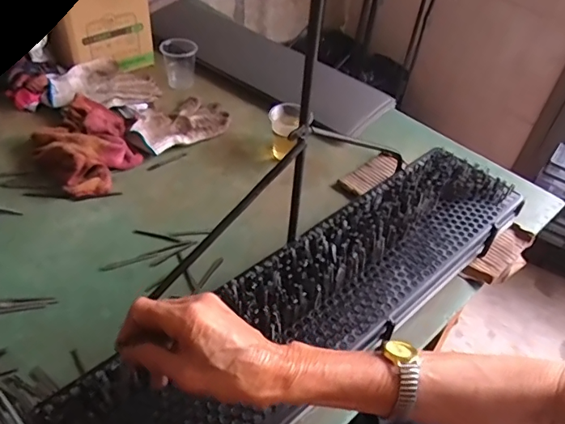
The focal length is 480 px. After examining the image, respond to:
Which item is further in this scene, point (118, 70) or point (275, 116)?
point (118, 70)

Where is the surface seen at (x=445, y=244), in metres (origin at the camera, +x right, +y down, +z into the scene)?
(0.198, 0.040, 0.583)

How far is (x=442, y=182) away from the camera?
0.642 meters

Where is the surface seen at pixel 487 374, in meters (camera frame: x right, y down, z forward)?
(0.160, 0.126, 0.374)

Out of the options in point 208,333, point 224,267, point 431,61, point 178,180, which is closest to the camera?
point 208,333

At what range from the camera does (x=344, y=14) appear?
5.980ft

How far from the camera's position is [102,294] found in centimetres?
56.7

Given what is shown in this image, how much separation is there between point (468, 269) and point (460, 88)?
4.018 ft

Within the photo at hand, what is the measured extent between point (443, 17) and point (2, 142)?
1261 millimetres

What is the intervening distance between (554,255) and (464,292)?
1035 millimetres

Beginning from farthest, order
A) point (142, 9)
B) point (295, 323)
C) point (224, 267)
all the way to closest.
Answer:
point (142, 9) → point (224, 267) → point (295, 323)

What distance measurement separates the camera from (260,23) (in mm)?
1608

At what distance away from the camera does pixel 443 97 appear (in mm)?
1743

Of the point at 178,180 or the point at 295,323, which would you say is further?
the point at 178,180

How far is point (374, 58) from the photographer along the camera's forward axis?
1568mm

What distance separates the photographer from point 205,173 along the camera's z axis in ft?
2.456

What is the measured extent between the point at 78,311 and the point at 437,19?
4.440 ft

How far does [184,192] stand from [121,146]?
0.138m

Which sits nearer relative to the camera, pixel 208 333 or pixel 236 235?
pixel 208 333

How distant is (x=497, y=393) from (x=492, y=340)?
1051mm

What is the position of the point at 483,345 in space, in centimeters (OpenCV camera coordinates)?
(54.6, 36.1, 130.3)

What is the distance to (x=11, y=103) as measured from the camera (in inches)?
32.16

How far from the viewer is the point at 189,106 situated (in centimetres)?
87.4
